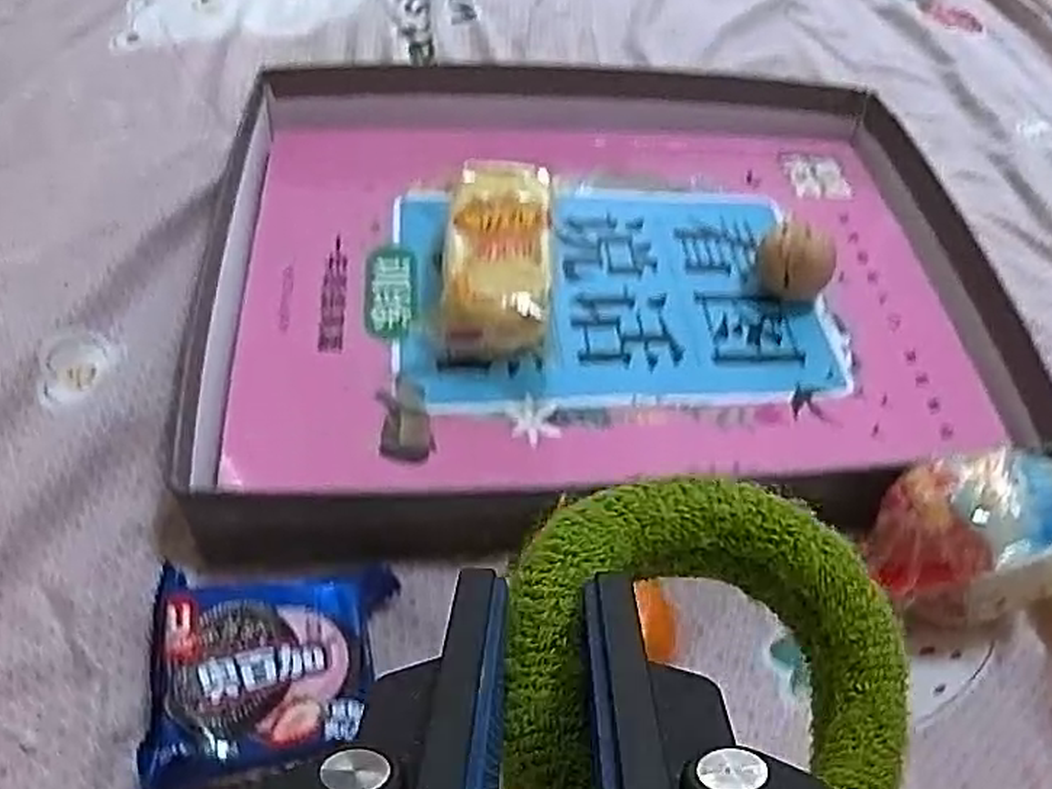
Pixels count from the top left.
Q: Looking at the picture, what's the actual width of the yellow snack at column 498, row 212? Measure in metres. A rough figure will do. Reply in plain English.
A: Approximately 0.04 meters.
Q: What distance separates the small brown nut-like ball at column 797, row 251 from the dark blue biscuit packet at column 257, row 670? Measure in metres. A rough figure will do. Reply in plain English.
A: Close to 0.24 meters.
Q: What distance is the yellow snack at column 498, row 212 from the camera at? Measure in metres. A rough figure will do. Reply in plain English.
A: About 0.33 meters.
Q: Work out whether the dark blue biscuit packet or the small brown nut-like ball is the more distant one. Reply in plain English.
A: That's the small brown nut-like ball.
